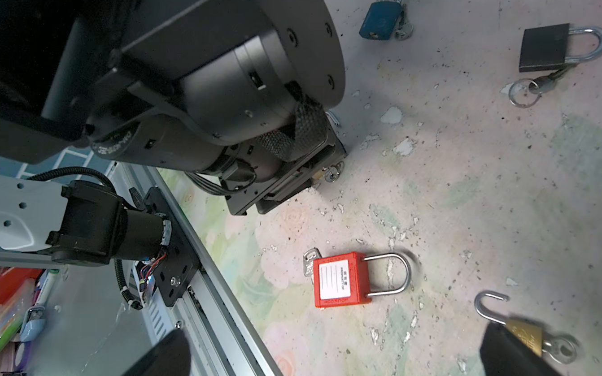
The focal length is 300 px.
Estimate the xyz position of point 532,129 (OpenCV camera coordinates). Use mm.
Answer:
(170, -40, 204)

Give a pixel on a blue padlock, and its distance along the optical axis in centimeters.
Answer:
(381, 18), 30.4 centimeters

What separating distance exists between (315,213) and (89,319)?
0.488 metres

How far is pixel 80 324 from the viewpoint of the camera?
58.8 centimetres

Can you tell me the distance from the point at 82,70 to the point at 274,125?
0.072 m

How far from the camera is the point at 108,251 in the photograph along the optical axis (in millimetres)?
398

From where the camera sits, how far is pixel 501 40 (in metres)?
0.232

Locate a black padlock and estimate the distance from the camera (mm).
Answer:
[547,48], 199 mm

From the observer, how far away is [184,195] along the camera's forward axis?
48.7 cm

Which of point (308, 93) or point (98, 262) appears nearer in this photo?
point (308, 93)

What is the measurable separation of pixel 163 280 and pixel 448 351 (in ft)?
1.207

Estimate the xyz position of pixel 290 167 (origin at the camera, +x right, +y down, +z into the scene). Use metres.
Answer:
(-0.006, -0.014, 0.218)

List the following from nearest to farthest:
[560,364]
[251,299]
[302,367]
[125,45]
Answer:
[125,45] < [560,364] < [302,367] < [251,299]

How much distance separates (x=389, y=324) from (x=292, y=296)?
0.339 feet

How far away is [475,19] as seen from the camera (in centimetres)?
25.1

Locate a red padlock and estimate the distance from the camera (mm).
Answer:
(341,285), 254 mm

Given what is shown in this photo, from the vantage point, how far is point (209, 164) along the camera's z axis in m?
0.179

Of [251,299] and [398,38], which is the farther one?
[251,299]

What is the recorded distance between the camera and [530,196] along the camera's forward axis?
197 millimetres

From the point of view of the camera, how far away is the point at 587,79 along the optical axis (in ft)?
0.619
